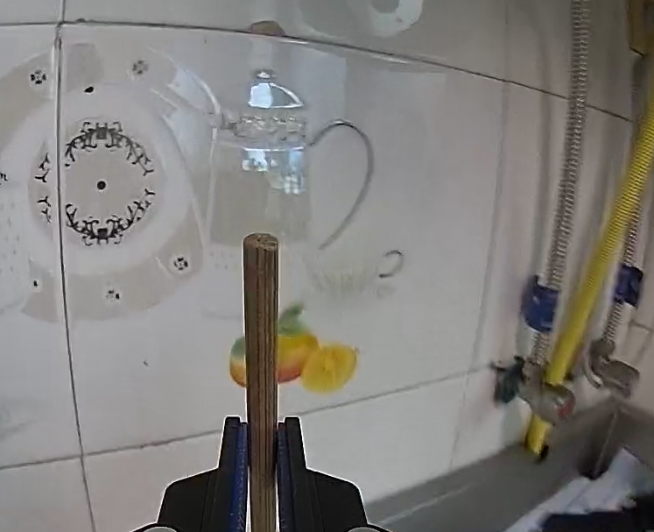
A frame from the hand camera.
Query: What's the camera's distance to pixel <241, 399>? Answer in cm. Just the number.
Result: 34.3
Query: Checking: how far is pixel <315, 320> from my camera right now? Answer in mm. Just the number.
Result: 360
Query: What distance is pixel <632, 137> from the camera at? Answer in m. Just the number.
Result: 0.539
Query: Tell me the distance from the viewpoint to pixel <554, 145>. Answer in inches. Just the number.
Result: 18.1
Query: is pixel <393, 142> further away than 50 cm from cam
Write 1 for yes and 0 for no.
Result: 0
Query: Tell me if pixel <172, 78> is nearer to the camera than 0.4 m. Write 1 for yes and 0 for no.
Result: 1
